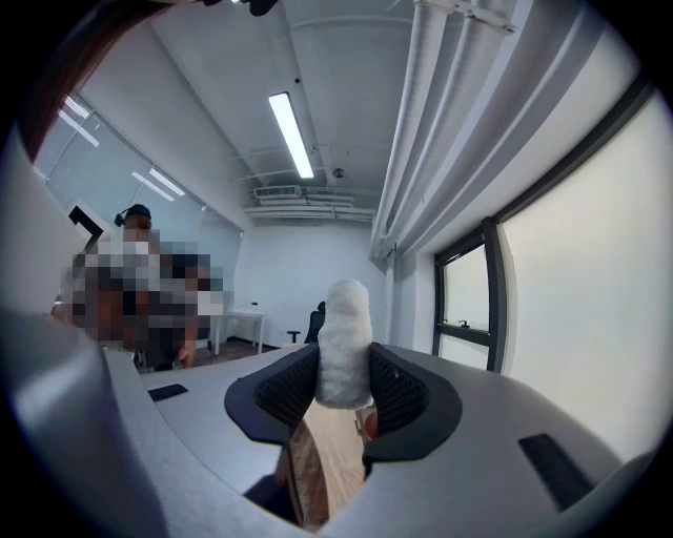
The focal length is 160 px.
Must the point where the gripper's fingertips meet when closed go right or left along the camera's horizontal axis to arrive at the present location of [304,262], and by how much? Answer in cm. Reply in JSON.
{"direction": "left", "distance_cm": 74.6}

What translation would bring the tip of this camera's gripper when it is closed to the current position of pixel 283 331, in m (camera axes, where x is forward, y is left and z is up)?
(2.683, 1.122, -1.172)

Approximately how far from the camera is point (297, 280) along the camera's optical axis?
9.789ft

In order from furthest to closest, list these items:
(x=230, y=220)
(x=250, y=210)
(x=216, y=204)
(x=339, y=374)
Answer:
(x=250, y=210)
(x=230, y=220)
(x=216, y=204)
(x=339, y=374)

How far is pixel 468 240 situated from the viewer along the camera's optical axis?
119.7 cm

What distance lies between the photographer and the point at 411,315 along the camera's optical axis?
179.6 cm

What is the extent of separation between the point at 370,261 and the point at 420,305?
1434 millimetres

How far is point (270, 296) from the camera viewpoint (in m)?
2.939

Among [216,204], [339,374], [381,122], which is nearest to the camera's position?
[339,374]

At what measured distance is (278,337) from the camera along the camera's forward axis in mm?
2775

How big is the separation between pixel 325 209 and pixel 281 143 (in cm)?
134.2

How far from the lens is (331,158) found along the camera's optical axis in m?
2.262

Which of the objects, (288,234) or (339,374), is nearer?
(339,374)

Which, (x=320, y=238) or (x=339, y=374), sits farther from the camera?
(x=320, y=238)

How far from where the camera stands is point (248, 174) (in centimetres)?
273.9

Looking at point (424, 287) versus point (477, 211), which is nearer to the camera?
point (477, 211)

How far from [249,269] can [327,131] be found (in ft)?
9.573

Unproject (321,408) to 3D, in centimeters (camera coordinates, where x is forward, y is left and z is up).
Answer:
(43.1, 7.3, -47.9)

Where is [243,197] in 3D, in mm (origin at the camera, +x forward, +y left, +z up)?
(2885, 2108, 1491)

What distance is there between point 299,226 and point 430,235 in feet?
8.559

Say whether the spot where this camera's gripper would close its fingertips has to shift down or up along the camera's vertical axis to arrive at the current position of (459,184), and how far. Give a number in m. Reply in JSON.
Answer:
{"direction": "up", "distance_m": 0.654}

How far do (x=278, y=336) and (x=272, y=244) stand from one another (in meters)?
1.891

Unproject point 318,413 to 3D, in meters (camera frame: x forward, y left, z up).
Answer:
(0.403, 0.080, -0.475)

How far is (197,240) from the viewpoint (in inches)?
78.06

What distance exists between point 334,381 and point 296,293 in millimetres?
3006

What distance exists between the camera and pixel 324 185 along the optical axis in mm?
2953

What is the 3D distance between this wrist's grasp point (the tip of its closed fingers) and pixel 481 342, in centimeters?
140.5
